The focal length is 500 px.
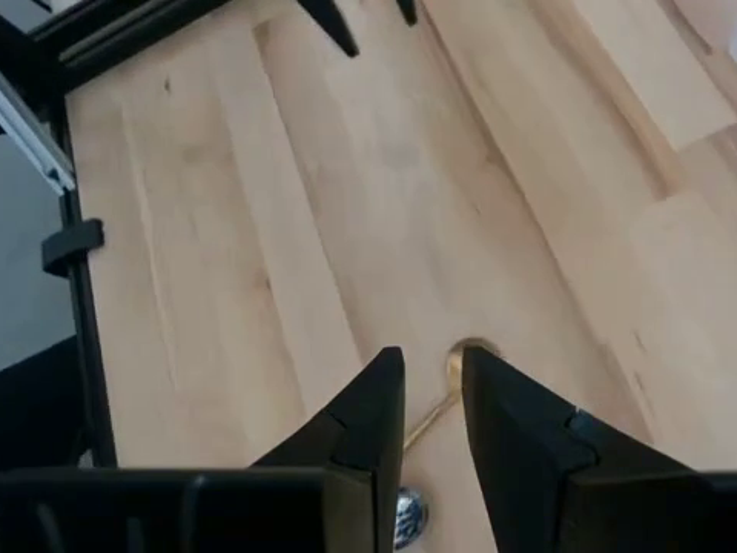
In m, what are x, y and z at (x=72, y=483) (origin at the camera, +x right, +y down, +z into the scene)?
(-0.021, 0.014, 0.035)

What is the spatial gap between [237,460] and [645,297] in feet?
0.900

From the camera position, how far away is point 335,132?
1.240 feet

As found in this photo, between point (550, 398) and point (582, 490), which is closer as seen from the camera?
point (582, 490)

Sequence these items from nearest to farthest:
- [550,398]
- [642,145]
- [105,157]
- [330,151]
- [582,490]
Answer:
[582,490] < [550,398] < [642,145] < [330,151] < [105,157]

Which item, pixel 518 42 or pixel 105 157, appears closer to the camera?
pixel 518 42

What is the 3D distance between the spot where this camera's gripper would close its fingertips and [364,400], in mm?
35

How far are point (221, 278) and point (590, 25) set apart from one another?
0.317m

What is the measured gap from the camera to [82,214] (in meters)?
0.438

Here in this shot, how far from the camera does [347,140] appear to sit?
0.372 meters

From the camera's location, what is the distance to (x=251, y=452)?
1.081 feet

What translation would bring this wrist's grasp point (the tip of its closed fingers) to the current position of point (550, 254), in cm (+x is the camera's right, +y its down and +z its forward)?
(9.7, -3.3, 19.5)

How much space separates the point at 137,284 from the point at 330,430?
1.226 ft

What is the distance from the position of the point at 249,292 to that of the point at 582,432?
0.319 meters

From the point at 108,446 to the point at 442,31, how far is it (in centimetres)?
39.1

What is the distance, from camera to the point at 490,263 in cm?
31.4

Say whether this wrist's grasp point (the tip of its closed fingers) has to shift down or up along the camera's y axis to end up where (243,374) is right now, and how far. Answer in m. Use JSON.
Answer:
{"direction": "down", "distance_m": 0.048}

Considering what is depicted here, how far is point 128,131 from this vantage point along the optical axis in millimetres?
447

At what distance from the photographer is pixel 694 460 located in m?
0.251

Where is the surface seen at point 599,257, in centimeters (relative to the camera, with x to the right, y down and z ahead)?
(14.0, -1.2, 29.4)

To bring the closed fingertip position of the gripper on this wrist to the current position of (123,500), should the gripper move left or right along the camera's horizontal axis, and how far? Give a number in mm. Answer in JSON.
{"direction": "left", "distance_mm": 33}

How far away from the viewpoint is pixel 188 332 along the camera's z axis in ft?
1.216

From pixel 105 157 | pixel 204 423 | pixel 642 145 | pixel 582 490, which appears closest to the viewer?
pixel 582 490

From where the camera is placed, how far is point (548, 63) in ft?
1.110

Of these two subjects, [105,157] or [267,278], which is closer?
[267,278]

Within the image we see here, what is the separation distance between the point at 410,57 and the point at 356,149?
83mm

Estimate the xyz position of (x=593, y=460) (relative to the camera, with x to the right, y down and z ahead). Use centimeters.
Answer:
(2.8, 2.2, 5.9)
